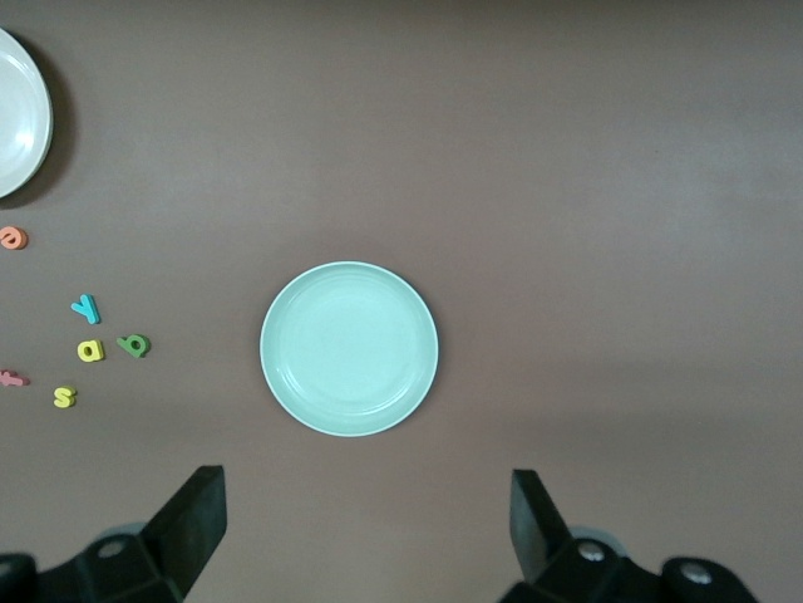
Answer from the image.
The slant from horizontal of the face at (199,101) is 0°.
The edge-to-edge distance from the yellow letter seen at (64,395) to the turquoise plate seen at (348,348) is 23.8 centimeters.
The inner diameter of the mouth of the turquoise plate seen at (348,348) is 18.8 centimeters.
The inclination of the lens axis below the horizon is 83°.
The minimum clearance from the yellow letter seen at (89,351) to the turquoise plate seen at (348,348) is 19.4 centimeters.
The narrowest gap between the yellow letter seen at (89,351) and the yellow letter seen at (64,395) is 3.9 centimeters.
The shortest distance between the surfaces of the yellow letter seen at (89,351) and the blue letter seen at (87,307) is 2.1 centimeters.
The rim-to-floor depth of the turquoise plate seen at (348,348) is 1.7 centimeters.
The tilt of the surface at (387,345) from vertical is 88°.
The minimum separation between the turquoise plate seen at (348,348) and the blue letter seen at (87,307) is 19.8 centimeters.
